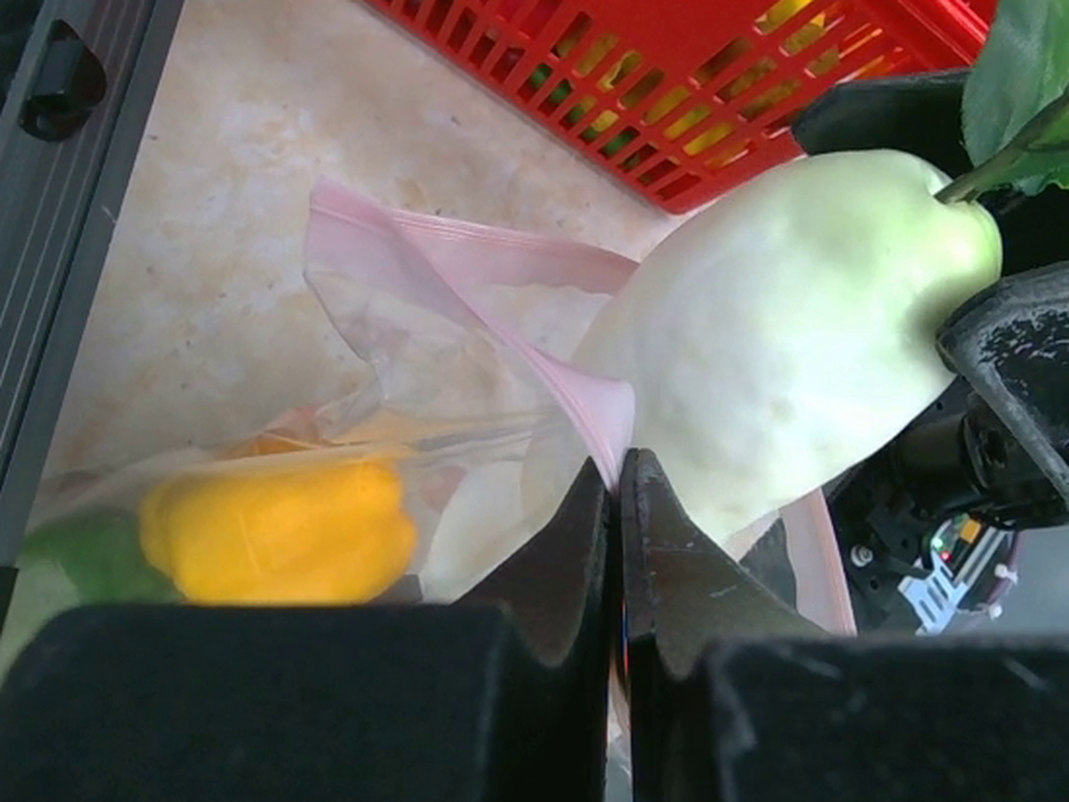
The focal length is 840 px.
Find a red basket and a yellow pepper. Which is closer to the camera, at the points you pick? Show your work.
Red basket: at (612, 4), depth ≈ 39.3 cm
Yellow pepper: at (285, 530), depth ≈ 27.6 cm
Comparison: 27.6 < 39.3
Answer: yellow pepper
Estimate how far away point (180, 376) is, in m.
0.38
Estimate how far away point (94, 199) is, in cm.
22.7
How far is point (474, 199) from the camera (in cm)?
47.4
